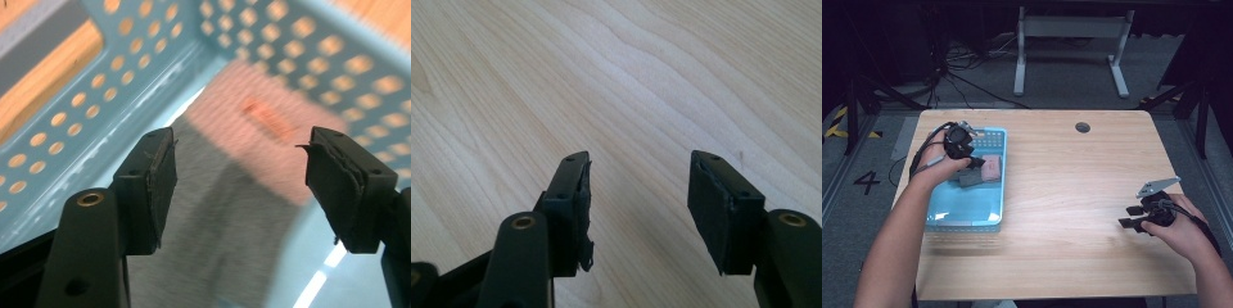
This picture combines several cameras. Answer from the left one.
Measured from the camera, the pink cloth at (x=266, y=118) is 6.1 in away.
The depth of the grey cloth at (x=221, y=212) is 6.1 in.
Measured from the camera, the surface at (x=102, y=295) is 1.9 in away.
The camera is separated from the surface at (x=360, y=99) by 5.2 in.
